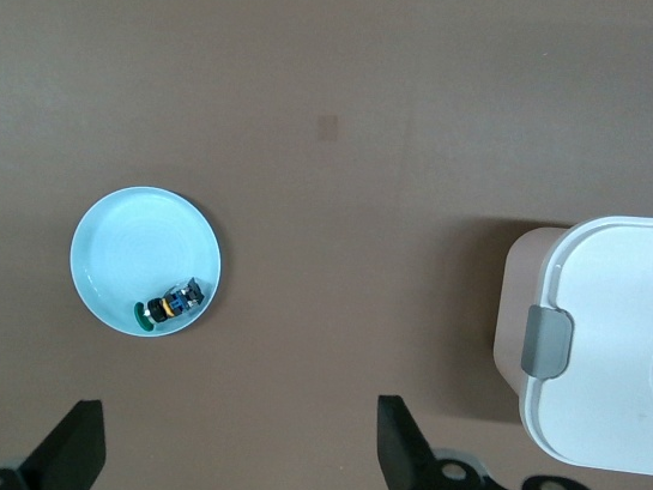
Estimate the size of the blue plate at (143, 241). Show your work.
Physical size ~ 18.2 cm
Edges: (145, 187), (145, 336)
Size in pixels = 336 - 187 = 149 px
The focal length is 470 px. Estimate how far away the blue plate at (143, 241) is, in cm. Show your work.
Depth = focal length * physical size / size in pixels = 470 * 18.2 / 149 = 57.4 cm
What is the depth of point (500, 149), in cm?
54.5
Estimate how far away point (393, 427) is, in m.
0.128
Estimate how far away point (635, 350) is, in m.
0.414
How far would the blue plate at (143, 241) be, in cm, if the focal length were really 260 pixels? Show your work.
Depth = focal length * physical size / size in pixels = 260 * 18.2 / 149 = 31.8 cm
